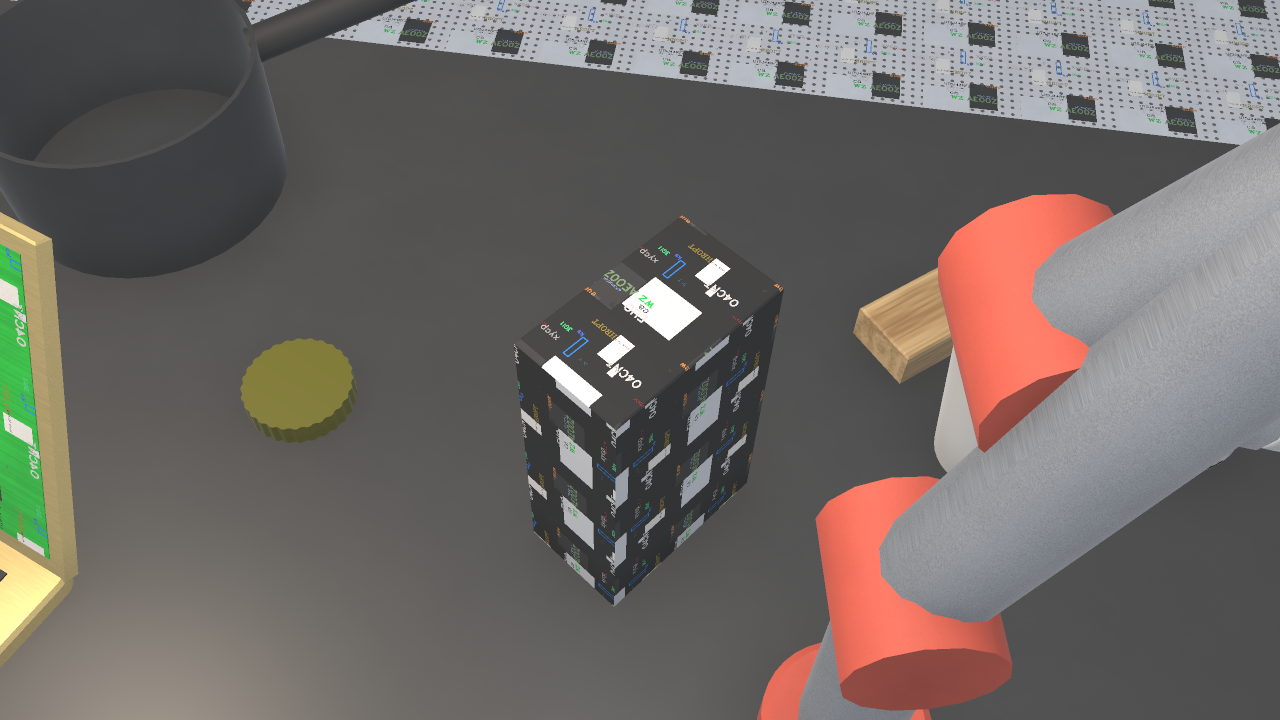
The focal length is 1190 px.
closer one (the cap at (299, 390), the box at (645, 403)) = the box
camera depth of the spot at pixel (272, 8) = 91.0 inches
direct distance the box at (645, 403)–the cap at (299, 390) = 10.4 inches
the spot at pixel (459, 488) depth from viewpoint = 25.1 inches
the spot at pixel (667, 492) depth value = 21.9 inches
